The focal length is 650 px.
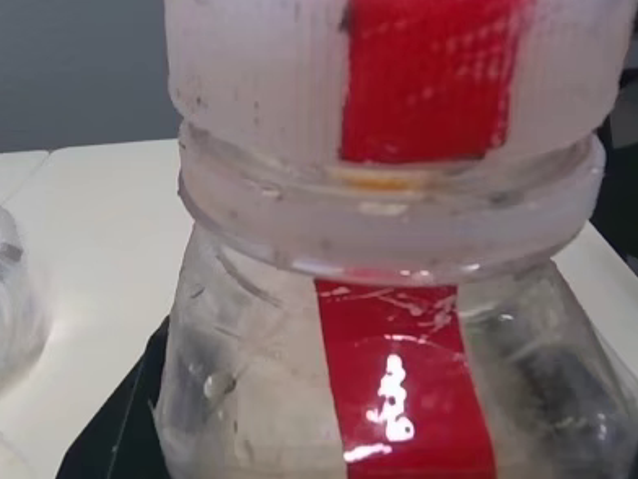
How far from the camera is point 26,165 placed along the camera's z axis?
1.796ft

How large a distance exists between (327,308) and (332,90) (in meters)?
0.02

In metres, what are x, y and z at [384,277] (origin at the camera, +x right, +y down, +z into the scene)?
(0.006, 0.004, 0.059)

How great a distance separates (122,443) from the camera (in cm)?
6.3

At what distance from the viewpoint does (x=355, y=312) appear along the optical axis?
5.9cm

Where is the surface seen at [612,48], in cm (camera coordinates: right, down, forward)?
(2.7, -1.7, 6.0)

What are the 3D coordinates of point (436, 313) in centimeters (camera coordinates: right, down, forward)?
(1.1, 0.7, 6.0)

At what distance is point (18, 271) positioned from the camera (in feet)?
1.00

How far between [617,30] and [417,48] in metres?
0.02

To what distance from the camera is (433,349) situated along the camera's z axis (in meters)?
0.06

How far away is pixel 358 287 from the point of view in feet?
0.19

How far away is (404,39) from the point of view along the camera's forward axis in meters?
0.06

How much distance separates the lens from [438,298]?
0.06 metres

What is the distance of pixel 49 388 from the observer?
28.4 cm
